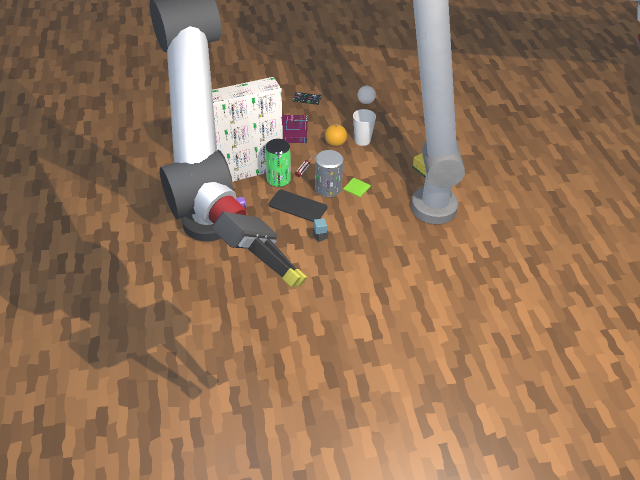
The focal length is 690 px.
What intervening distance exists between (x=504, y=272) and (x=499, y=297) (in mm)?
85

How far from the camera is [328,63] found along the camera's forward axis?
236.5 centimetres

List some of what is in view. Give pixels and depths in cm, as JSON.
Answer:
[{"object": "ball", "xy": [366, 94], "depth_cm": 216.0}, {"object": "box", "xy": [247, 124], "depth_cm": 181.4}]

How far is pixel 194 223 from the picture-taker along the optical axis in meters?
1.76

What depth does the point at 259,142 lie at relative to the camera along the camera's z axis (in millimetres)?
1871

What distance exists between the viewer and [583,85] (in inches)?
90.72

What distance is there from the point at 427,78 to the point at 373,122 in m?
0.46

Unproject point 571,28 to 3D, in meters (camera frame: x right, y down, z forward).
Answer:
(0.930, -0.782, 2.569)

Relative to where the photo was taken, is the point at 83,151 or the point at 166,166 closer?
the point at 166,166

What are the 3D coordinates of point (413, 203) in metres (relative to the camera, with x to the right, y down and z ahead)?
(0.247, -0.096, 1.835)

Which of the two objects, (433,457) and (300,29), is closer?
(433,457)

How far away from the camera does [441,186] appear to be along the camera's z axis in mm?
1742

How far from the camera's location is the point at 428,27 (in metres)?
1.45

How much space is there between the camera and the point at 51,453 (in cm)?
135.5

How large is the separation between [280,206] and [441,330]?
55.1 centimetres

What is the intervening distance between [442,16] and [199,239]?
2.600 ft

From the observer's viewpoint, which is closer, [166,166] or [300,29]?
[166,166]

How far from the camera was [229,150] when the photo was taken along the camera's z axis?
72.79 inches
